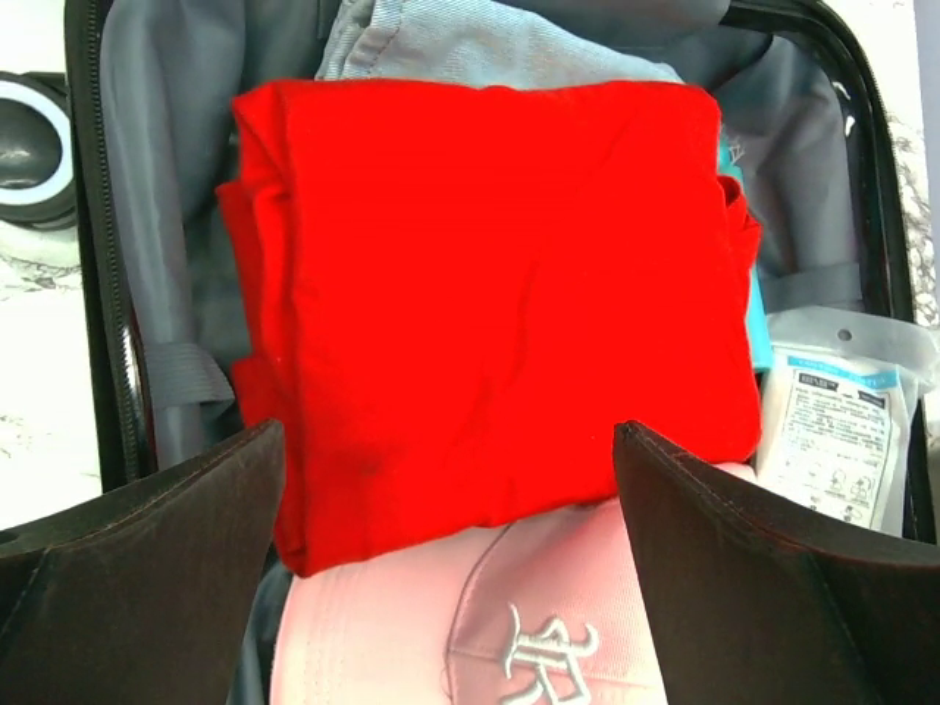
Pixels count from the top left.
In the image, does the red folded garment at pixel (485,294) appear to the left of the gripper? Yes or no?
No
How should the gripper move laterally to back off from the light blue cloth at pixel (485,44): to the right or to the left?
Left
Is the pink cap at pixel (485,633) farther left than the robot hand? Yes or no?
No
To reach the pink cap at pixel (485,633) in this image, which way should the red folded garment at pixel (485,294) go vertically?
Down
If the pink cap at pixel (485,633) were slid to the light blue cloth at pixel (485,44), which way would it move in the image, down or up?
Up
